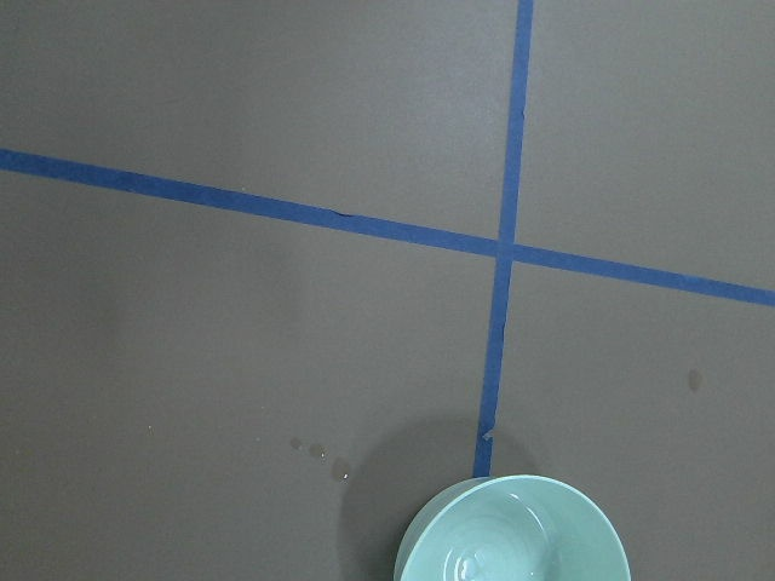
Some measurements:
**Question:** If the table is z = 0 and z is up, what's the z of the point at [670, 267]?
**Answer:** Its height is 0.0 centimetres.

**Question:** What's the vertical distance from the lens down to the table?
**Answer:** It's 29.7 centimetres up.

